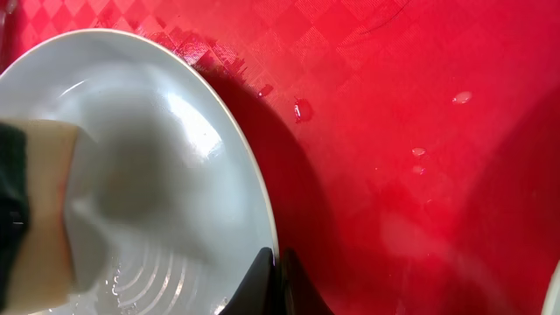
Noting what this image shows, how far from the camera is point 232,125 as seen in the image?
108 mm

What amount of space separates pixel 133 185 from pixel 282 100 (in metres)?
0.08

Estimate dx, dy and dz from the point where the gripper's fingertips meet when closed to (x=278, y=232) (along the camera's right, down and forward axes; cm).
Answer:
(0.1, -0.5, 1.6)

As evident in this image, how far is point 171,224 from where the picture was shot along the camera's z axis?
120 millimetres

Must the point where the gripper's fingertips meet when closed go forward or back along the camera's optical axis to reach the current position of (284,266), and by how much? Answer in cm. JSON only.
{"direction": "back", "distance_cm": 1.7}

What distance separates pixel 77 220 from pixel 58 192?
1.6cm

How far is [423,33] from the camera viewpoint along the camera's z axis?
96 mm

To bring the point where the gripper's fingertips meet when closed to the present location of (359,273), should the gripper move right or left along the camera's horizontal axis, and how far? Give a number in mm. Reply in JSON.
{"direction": "right", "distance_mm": 29}

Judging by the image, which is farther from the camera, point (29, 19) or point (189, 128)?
point (29, 19)

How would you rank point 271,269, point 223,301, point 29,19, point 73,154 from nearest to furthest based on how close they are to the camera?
point 271,269, point 223,301, point 73,154, point 29,19

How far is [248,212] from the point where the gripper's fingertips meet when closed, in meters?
0.02

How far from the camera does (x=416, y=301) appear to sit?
0.10m

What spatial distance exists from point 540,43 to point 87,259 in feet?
0.64

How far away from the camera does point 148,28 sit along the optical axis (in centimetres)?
13.4

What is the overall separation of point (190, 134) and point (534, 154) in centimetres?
11.8

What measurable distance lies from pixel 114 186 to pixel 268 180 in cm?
7.4

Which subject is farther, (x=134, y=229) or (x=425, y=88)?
(x=134, y=229)

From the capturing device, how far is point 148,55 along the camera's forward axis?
11.7 centimetres

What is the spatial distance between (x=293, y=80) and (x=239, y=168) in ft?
0.13

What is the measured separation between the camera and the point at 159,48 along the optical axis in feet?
0.37

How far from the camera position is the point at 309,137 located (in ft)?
0.35

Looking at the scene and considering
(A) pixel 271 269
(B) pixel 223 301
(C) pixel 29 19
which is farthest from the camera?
(C) pixel 29 19

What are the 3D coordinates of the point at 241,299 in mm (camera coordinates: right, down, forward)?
(-8, 31, 61)

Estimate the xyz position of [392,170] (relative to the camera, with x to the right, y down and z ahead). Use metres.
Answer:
(0.040, 0.005, 0.098)

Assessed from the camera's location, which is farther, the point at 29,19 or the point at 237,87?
the point at 29,19

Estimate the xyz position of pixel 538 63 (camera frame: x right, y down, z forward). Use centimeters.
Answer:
(8.0, -2.8, 8.6)

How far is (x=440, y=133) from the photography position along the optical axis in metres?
0.09
